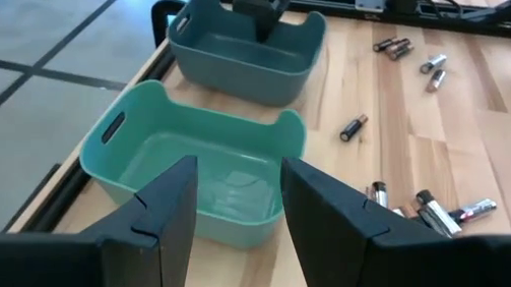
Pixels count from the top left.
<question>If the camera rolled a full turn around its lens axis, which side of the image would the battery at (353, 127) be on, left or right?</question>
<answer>Right.</answer>
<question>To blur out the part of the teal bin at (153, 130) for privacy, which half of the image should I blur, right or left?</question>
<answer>Left.</answer>
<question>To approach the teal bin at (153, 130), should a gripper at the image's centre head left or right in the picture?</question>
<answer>Left.</answer>
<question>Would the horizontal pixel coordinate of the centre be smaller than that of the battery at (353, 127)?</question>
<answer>Yes.</answer>
